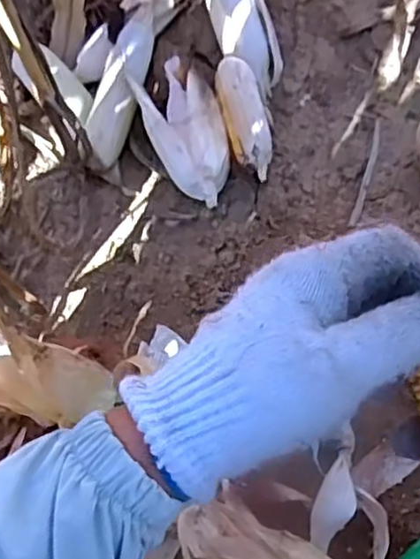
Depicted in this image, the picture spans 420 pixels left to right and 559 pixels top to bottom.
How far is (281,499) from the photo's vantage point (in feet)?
2.364

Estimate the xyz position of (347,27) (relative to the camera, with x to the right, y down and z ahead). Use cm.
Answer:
(22.3, -38.2, 109.6)

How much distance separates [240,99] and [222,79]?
0.036 metres

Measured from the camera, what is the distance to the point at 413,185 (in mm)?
902

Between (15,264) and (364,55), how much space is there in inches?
24.24

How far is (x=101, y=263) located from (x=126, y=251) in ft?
0.126

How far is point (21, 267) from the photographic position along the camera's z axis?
3.062 feet

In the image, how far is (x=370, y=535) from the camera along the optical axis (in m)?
0.699

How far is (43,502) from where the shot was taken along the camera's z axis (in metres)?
0.236

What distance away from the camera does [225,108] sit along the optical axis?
982 millimetres

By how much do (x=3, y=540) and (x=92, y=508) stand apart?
0.033m

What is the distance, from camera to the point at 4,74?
784 mm

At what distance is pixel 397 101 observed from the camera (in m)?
0.981

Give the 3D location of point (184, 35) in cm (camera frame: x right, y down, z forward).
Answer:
(-3.2, -35.3, 107.6)

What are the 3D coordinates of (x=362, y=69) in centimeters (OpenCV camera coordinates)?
(24.0, -31.1, 105.6)

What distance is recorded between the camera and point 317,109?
3.370 ft
